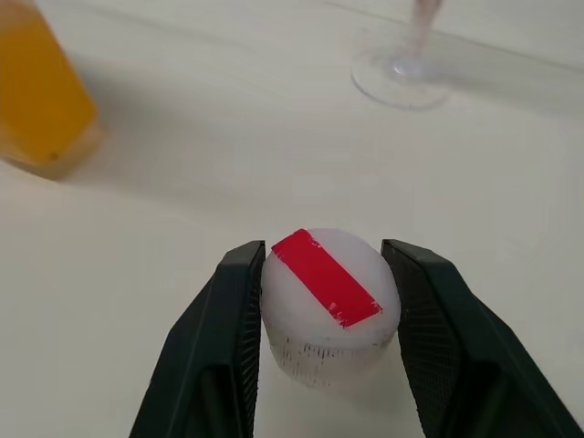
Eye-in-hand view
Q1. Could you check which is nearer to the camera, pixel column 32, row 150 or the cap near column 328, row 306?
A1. The cap near column 328, row 306

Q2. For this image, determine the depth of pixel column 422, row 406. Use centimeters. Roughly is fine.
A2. 7 centimeters

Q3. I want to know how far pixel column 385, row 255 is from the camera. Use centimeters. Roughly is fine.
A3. 10 centimeters

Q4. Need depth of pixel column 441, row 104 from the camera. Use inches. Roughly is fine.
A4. 10 inches

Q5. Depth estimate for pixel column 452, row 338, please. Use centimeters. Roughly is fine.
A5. 6 centimeters

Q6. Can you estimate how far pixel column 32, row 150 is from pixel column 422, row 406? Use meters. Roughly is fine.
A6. 0.20 meters

